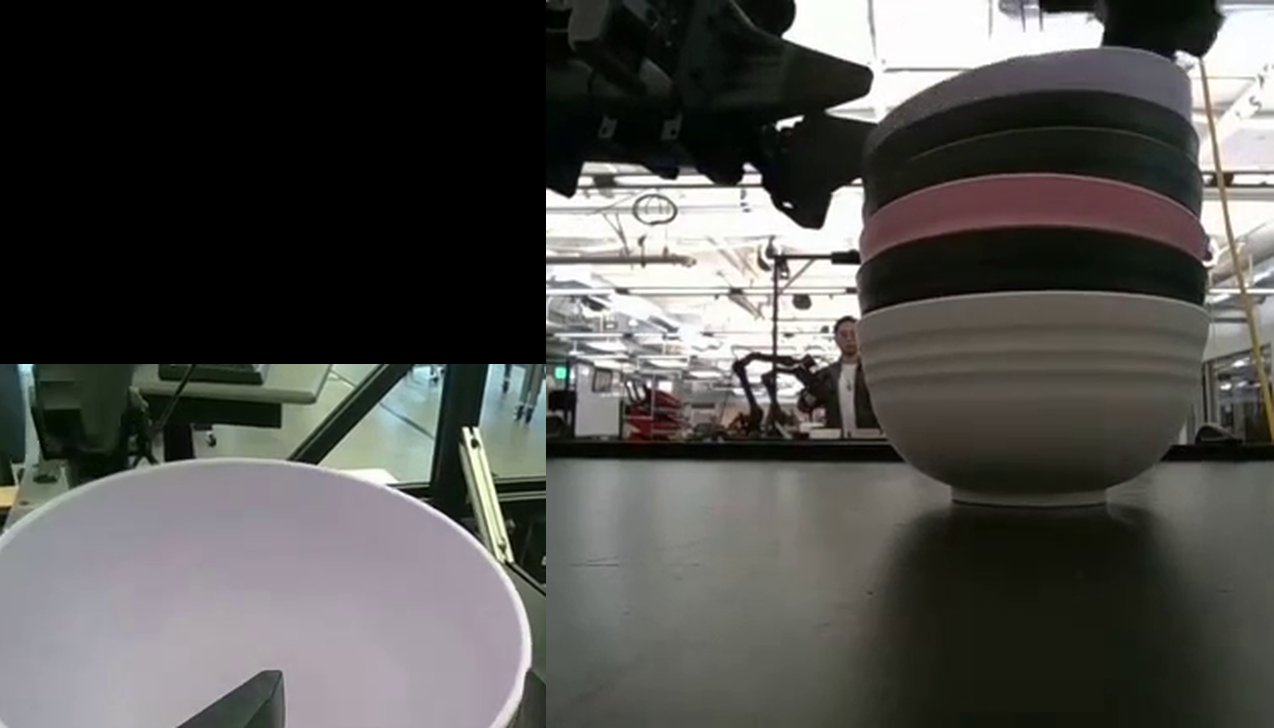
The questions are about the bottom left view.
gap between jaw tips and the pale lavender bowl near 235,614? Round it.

12 cm from the fingertips.

